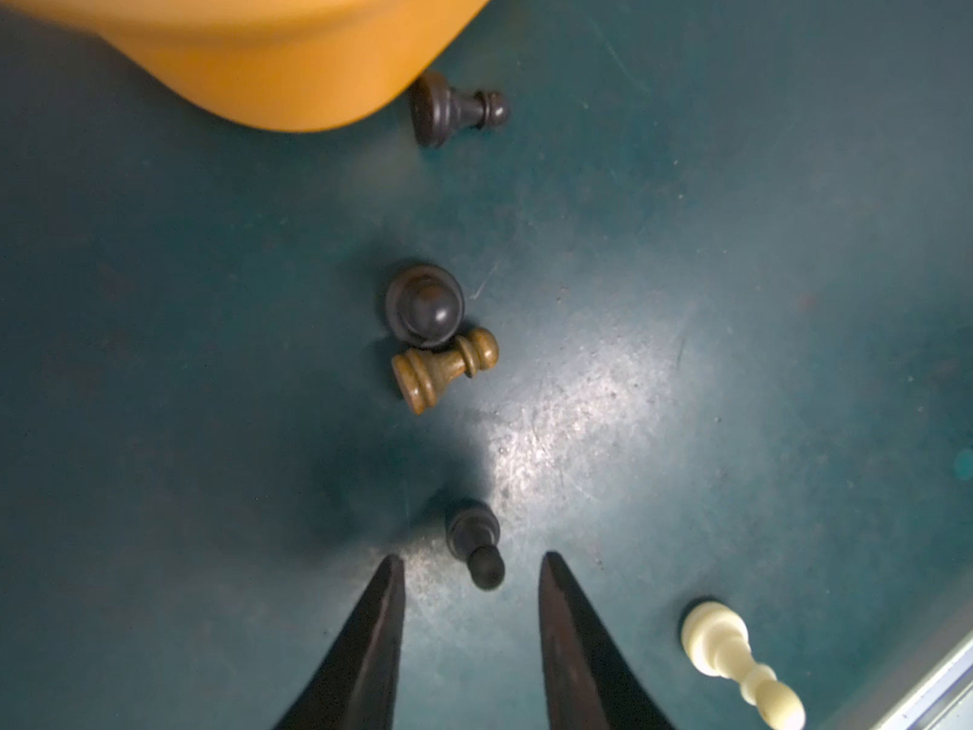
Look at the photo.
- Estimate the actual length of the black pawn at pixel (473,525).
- about 0.022 m
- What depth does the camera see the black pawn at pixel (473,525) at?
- about 0.112 m
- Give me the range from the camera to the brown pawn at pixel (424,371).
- about 0.100 m
